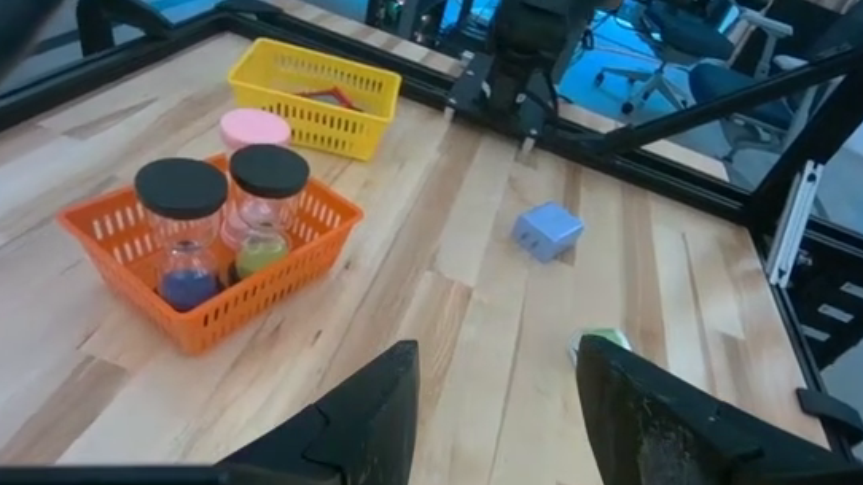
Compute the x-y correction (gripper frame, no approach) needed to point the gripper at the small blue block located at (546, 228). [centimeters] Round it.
It's 7 centimeters to the right and 7 centimeters down in the gripper's frame.
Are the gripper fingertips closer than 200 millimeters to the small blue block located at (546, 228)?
No
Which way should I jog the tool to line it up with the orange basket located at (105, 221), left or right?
Left, judging by the image.
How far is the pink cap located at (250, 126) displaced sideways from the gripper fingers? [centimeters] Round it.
From here, 15 centimeters to the left.
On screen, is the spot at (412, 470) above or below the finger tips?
In the frame, the spot at (412, 470) is below the finger tips.
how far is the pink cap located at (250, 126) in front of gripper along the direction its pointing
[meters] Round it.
The pink cap located at (250, 126): 0.25 meters.
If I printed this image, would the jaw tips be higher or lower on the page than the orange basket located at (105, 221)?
In the image, the jaw tips appear lower than the orange basket located at (105, 221).
